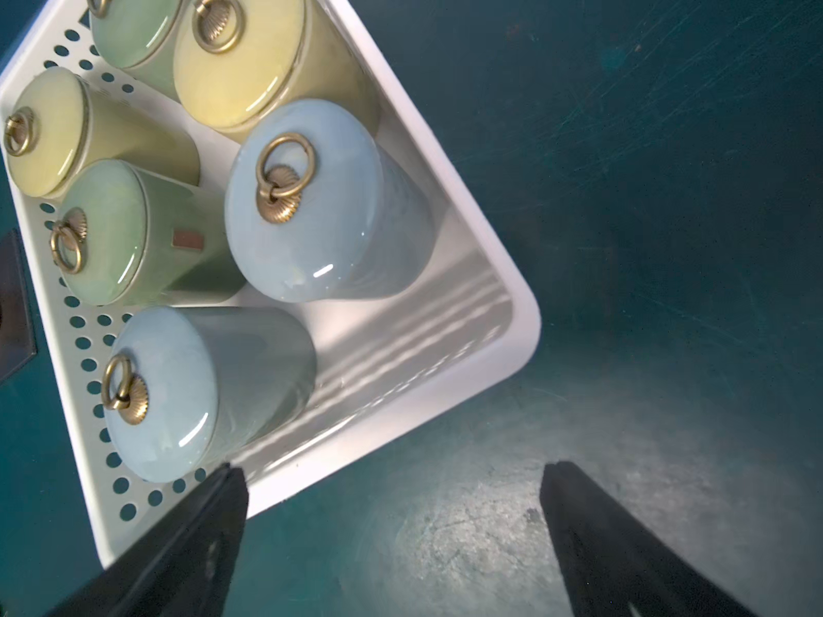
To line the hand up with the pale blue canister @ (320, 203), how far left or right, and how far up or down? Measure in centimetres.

Left 2.8 centimeters and up 5.6 centimeters.

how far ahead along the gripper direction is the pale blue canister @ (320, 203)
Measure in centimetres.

8.0 centimeters.

